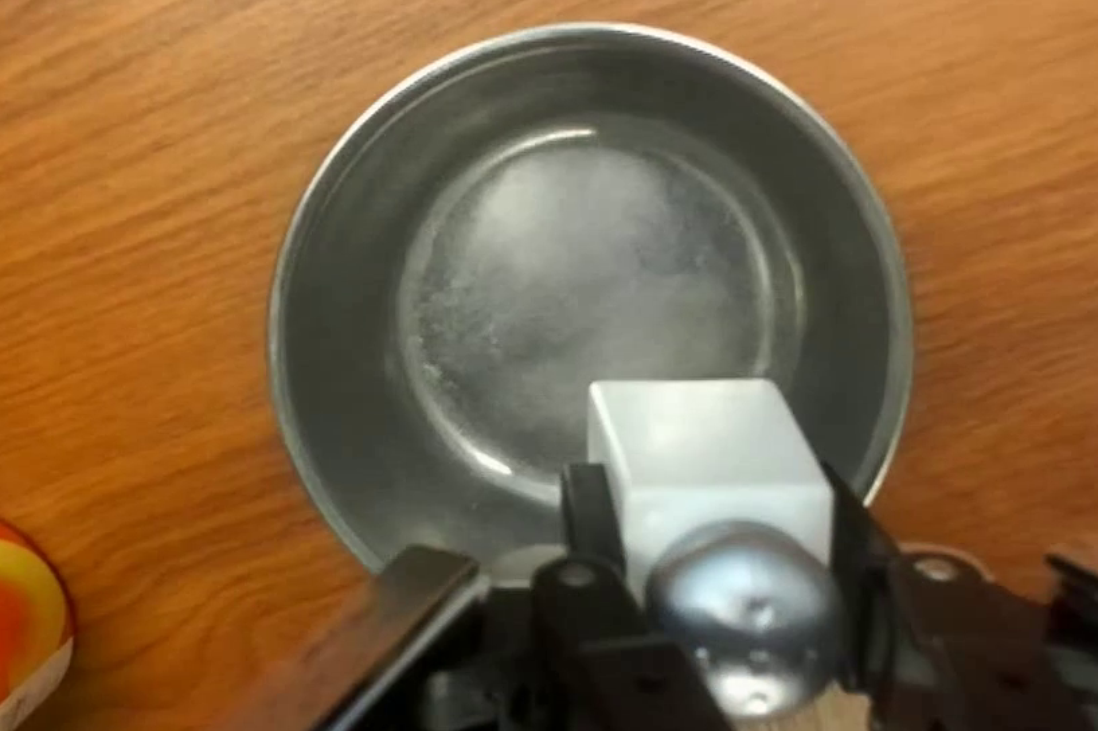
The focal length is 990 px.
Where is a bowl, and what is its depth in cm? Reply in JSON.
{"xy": [592, 214], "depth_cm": 22.0}
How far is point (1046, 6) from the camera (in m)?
0.202
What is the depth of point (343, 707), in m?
0.101
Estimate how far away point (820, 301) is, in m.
0.214
